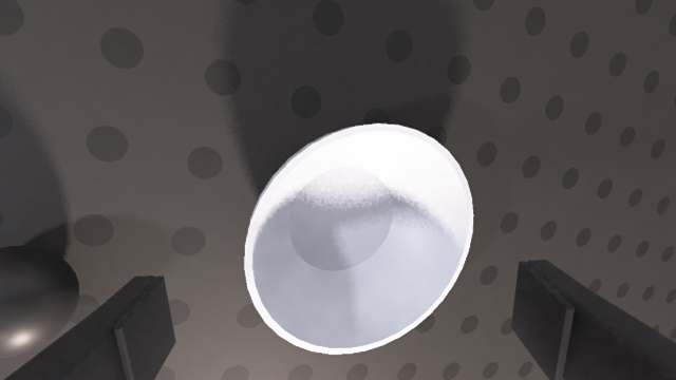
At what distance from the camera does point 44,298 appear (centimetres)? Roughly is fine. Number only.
13
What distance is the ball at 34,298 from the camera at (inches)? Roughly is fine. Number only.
5
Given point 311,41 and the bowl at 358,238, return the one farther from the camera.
bowl at 358,238
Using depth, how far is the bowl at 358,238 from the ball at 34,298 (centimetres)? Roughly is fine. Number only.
14
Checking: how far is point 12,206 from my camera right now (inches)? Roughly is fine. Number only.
6
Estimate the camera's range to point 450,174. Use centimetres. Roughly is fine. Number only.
18
